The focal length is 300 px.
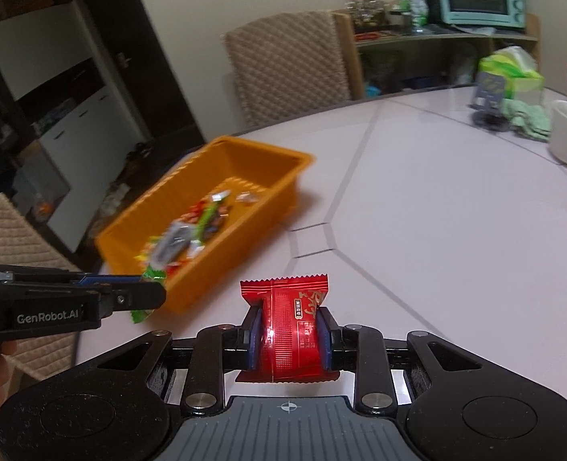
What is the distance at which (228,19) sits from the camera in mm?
1068

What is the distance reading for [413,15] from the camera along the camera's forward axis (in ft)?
3.068

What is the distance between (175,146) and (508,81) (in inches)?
108.52

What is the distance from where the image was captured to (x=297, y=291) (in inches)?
5.68

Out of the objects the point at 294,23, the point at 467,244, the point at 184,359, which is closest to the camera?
the point at 184,359

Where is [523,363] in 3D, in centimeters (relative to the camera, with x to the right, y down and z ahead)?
(21.2, 11.5, 18.2)

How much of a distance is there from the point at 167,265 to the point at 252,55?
95.9 cm

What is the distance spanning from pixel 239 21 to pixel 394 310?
1.322m

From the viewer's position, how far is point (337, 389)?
0.207 metres

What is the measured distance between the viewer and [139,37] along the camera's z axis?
86.47 inches

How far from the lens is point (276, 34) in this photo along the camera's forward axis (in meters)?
0.968

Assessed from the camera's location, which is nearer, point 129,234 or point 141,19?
point 129,234

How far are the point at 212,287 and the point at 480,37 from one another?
1.288 metres

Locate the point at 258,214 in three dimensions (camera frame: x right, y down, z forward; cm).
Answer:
(-2.8, -1.9, 34.5)

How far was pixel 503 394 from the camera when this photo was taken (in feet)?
0.155

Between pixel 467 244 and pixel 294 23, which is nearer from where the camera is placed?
pixel 467 244

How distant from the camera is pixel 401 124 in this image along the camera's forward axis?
0.496 meters

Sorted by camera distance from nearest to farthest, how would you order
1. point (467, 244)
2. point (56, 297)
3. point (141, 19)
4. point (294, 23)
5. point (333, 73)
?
point (56, 297) < point (467, 244) < point (294, 23) < point (333, 73) < point (141, 19)

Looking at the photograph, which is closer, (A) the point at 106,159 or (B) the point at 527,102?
(B) the point at 527,102

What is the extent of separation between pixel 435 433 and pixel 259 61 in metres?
1.211

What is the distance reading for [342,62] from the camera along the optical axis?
3.357 feet

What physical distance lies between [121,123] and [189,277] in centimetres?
295.5

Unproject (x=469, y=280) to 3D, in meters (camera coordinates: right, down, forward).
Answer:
(0.187, 0.049, 0.258)
